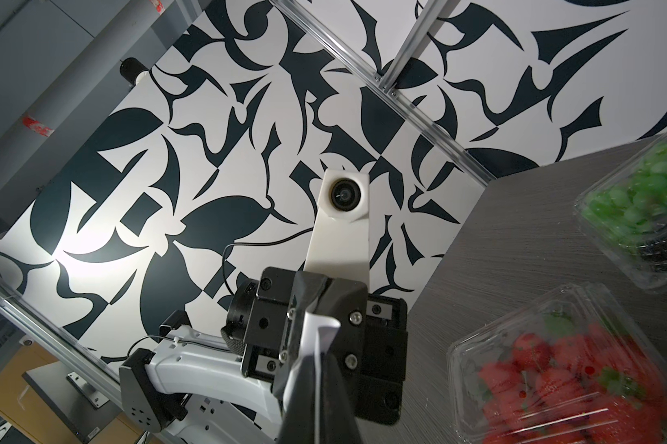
the strawberry box located at <561, 380> distance from fingertips (cm): 32.1
